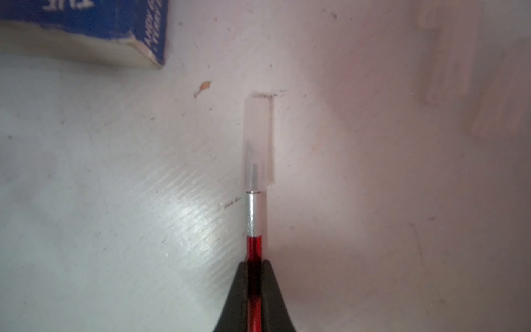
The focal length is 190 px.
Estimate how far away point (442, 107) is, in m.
0.09
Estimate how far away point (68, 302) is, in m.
0.10
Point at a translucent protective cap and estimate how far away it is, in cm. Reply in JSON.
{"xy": [257, 111], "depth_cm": 9.3}
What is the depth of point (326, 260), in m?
0.10
